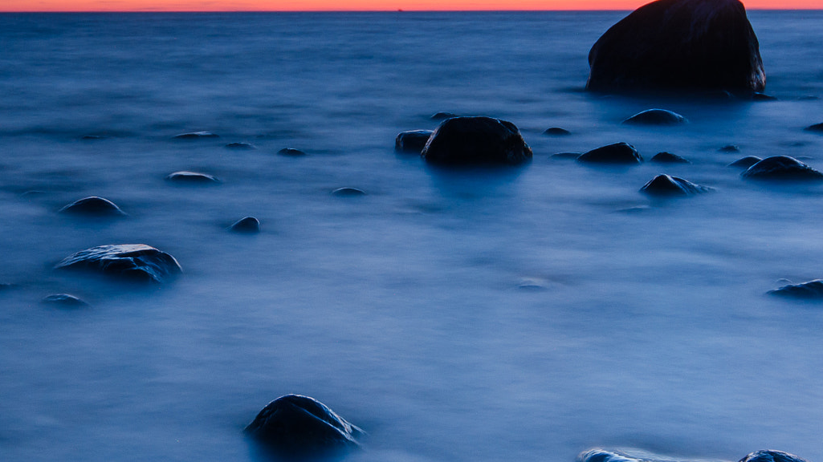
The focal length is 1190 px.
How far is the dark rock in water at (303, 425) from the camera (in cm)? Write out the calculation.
Opposite edges: (244, 429), (359, 429)
Physical span ≈ 38.3 cm
Span in pixels = 359 − 244 = 115 px
Distance from the camera = focal length × physical span ÷ span in pixels = 1190 × 38.3 ÷ 115 = 396.3 cm
